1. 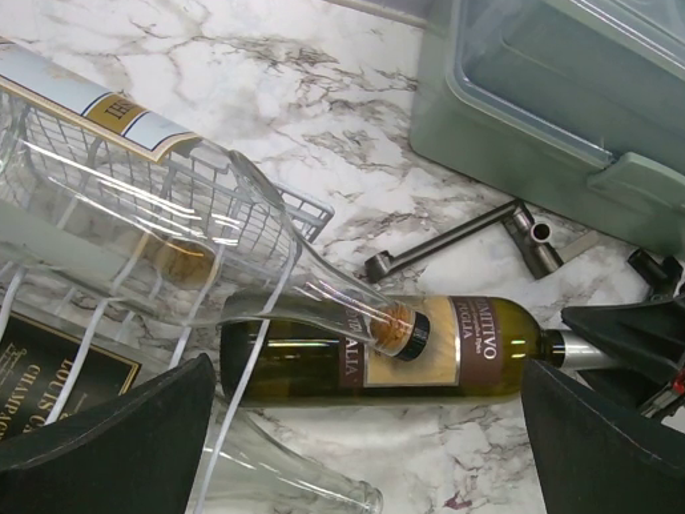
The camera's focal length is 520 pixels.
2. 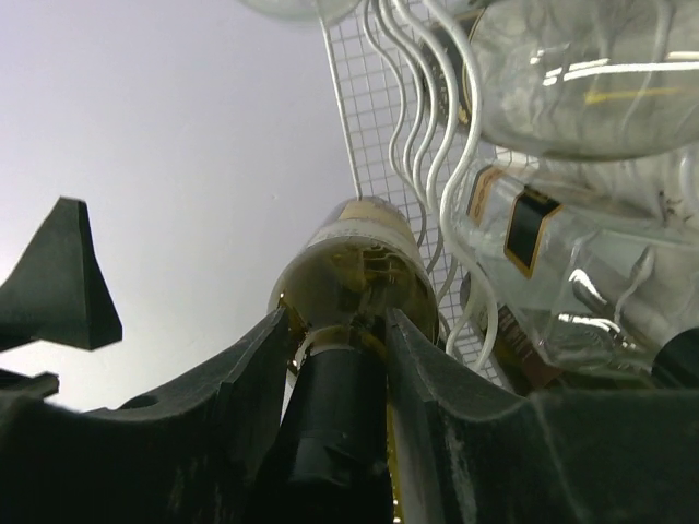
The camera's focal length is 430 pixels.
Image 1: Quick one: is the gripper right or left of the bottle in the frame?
Right.
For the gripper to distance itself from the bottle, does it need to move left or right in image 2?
Left.
